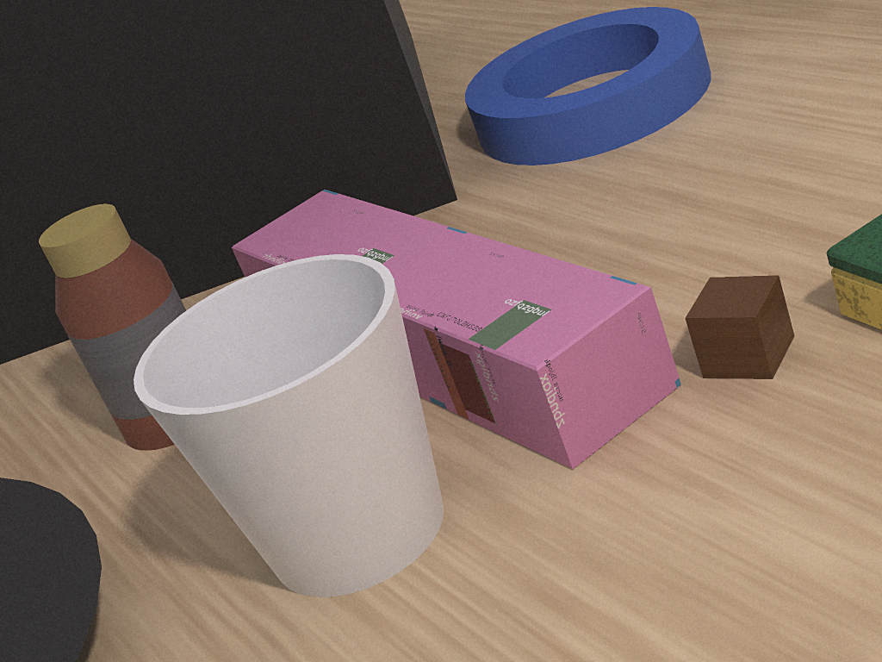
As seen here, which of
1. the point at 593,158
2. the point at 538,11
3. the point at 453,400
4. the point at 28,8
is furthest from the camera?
the point at 538,11

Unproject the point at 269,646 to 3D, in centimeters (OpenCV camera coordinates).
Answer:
(-5.1, 9.3, 43.0)

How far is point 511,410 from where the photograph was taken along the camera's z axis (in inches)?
18.29

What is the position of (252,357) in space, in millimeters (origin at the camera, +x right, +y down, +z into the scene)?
(-60, 8, 465)

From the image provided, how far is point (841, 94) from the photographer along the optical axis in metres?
0.61

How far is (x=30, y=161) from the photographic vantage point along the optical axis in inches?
24.67

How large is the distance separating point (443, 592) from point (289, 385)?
8.1cm

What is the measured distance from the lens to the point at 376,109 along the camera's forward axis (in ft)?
2.07

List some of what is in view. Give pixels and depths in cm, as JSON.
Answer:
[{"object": "bottle", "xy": [111, 309], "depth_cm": 52.3}, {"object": "cube", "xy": [740, 327], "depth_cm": 45.2}]

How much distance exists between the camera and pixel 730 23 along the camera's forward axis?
72.4 centimetres

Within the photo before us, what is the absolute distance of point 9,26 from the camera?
1.965 feet

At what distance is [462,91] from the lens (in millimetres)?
770

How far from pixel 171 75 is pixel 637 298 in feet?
0.85

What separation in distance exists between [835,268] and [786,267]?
4.8cm

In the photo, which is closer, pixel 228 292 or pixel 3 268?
pixel 228 292

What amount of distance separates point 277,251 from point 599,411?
0.17 metres

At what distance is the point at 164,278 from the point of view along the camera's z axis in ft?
1.77

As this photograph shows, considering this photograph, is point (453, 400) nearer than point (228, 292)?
No
